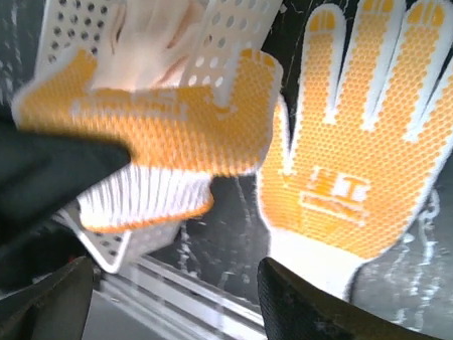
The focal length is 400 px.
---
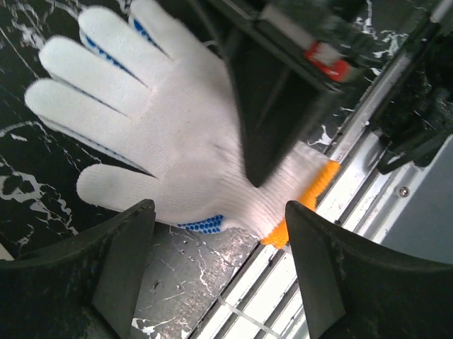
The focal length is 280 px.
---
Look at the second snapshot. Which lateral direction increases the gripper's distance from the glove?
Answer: right
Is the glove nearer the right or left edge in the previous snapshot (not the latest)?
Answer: right
